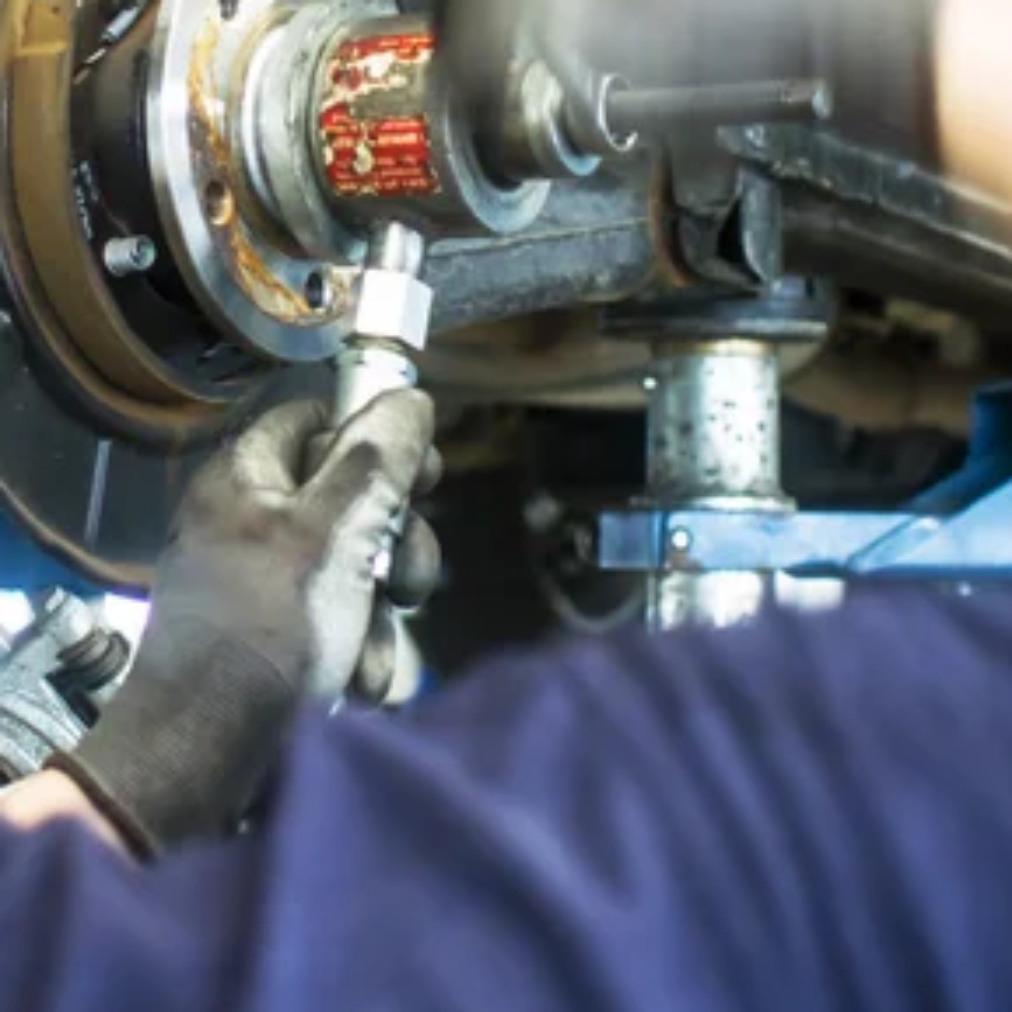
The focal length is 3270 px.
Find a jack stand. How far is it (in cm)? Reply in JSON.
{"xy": [716, 439], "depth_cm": 137.5}
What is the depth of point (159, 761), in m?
0.937
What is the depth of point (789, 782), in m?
0.649
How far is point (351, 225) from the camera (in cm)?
108.1
